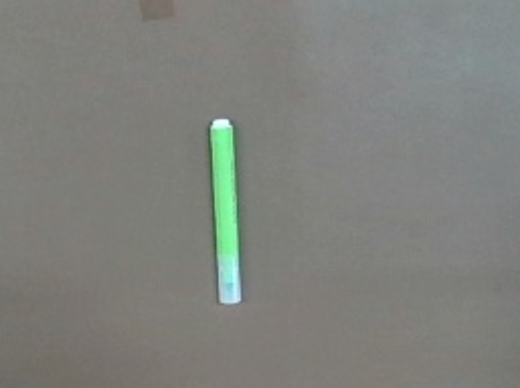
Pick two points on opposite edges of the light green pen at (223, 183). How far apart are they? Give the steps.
Actual size ≈ 13.3 cm
Opposite edges: (221, 119), (229, 303)
Apparent size = √((229 − 221)² + (303 − 119)²) = 184 px
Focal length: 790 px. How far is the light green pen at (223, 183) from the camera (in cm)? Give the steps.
Depth = focal length × actual size ÷ apparent size = 790 × 13.3 ÷ 184 = 57.1 cm
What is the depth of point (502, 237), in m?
0.567
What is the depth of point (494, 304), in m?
0.572
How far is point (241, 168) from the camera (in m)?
0.565
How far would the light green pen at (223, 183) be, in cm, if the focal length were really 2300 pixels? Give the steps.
Depth = focal length × actual size ÷ apparent size = 2300 × 13.3 ÷ 184 = 166.2 cm
